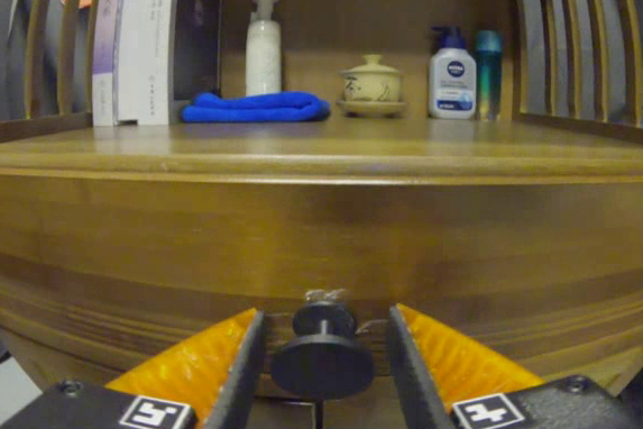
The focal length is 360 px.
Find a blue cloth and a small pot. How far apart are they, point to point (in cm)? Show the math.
Blue cloth: pixel (285, 107), depth ≈ 33.8 cm
Small pot: pixel (375, 79), depth ≈ 39.0 cm
Difference across the image ≈ 10.5 cm
Depth difference = 39.0 - 33.8 = 5.2 cm
Total distance = √(difference across the image² + depth difference²) = √(10.5² + 5.2²) = 11.7 cm
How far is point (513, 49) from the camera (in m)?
0.445
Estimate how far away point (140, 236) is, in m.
0.141
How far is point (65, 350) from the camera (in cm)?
15.9
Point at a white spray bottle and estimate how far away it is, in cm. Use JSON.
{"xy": [265, 34], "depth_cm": 41.5}
